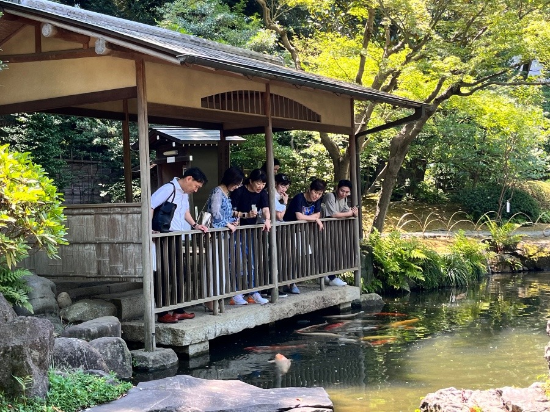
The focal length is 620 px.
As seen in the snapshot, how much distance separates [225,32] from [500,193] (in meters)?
11.3

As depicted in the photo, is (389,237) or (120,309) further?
(389,237)

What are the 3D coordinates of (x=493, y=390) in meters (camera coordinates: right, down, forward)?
(1.79, 1.52, 5.09)

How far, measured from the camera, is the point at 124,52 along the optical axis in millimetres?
7219

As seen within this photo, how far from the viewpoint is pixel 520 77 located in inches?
584

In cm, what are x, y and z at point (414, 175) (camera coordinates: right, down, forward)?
(550, -120, 2444)

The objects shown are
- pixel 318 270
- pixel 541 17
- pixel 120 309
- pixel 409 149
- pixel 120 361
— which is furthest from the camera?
pixel 409 149

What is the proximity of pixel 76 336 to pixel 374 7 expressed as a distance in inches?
396

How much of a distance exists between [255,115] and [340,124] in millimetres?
2804

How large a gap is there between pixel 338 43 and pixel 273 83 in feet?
19.3

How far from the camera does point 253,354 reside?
827cm

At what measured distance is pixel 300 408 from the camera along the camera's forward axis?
5.38 meters

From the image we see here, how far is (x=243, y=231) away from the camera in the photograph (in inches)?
359

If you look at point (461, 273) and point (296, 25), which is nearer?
point (461, 273)

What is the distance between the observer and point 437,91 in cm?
1459

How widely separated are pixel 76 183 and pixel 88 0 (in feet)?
25.7

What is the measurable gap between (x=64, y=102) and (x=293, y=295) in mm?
4736

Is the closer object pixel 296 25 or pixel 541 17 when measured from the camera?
pixel 541 17

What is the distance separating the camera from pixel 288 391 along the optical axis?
5867 millimetres

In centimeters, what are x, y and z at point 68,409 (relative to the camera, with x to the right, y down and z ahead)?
(-170, 168, 511)

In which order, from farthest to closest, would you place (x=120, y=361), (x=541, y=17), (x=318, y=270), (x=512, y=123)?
(x=512, y=123) → (x=541, y=17) → (x=318, y=270) → (x=120, y=361)

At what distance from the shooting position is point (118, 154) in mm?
18953

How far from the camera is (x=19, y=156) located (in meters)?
6.13
